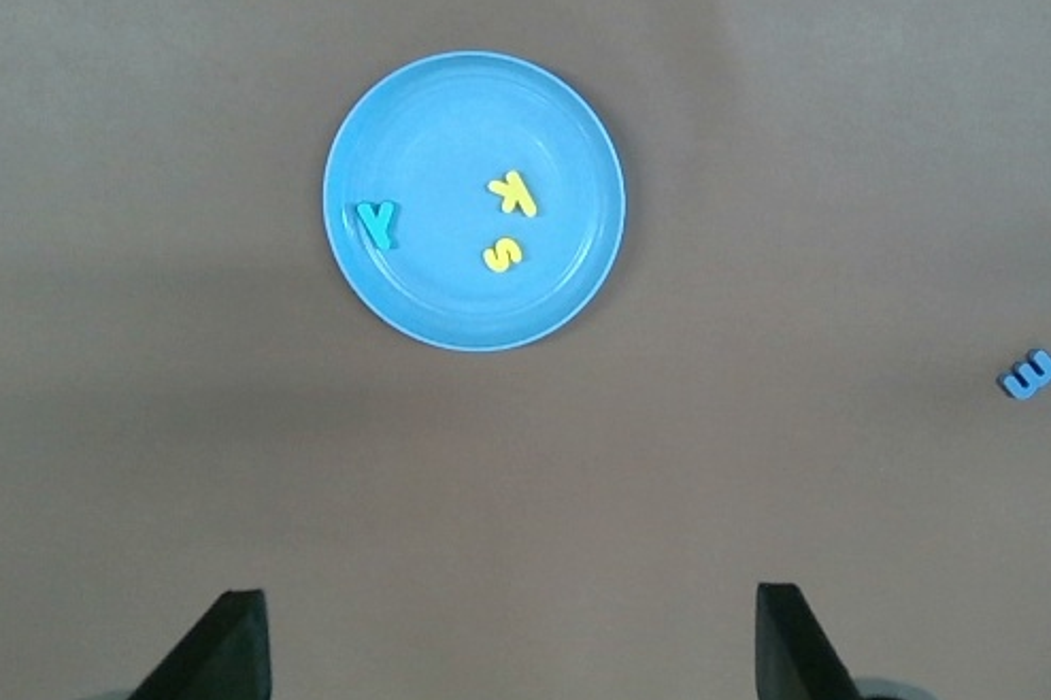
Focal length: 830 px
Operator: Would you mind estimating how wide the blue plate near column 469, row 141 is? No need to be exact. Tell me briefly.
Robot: About 197 mm.
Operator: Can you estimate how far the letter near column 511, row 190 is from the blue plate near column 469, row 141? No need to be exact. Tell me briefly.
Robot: Approximately 43 mm.
